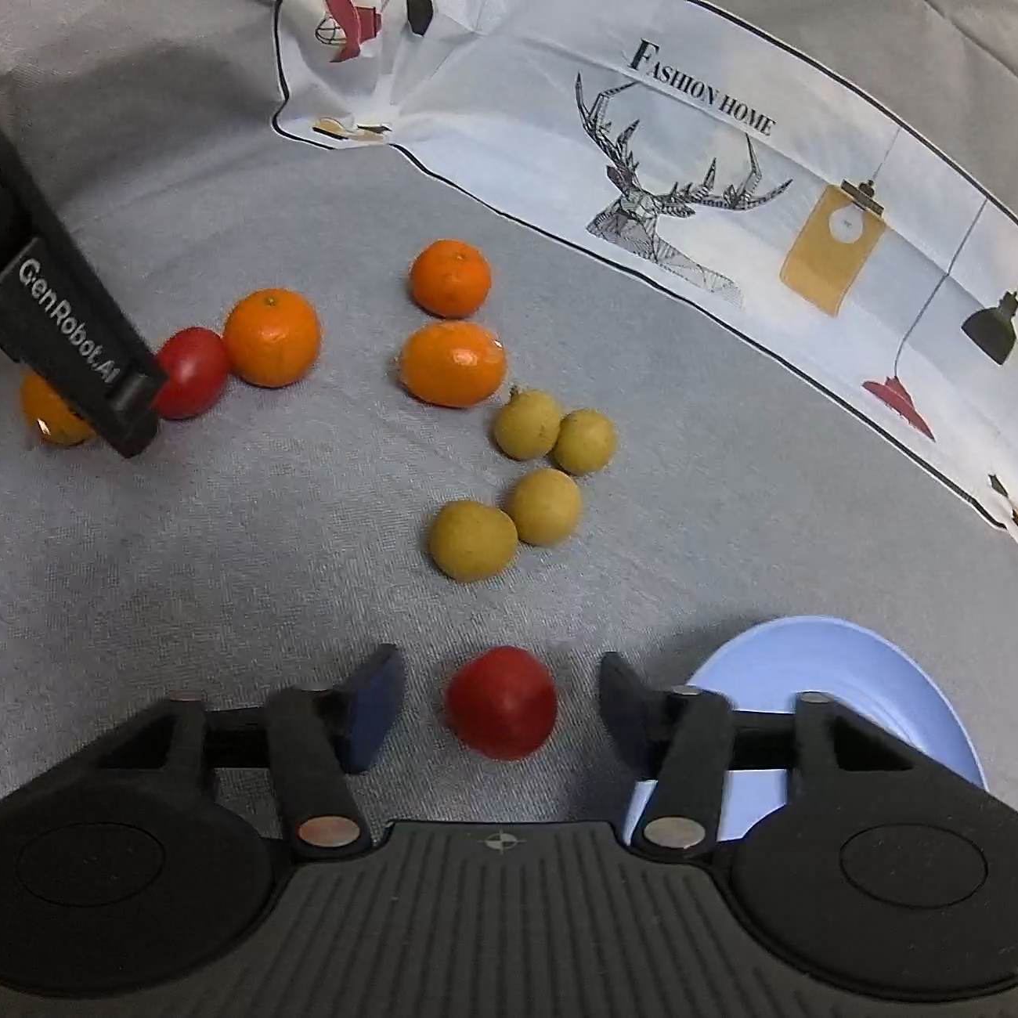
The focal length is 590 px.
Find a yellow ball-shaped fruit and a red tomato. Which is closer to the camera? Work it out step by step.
Yellow ball-shaped fruit: at (471, 535), depth ≈ 18.0 cm
Red tomato: at (501, 702), depth ≈ 14.9 cm
Comparison: 14.9 < 18.0
Closer to the camera: red tomato
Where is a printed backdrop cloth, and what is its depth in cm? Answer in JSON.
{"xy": [232, 563], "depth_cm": 16.9}
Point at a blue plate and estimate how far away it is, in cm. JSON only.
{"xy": [780, 658], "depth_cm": 19.3}
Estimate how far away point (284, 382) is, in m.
0.207
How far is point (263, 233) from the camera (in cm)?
26.2
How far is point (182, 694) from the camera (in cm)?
14.1
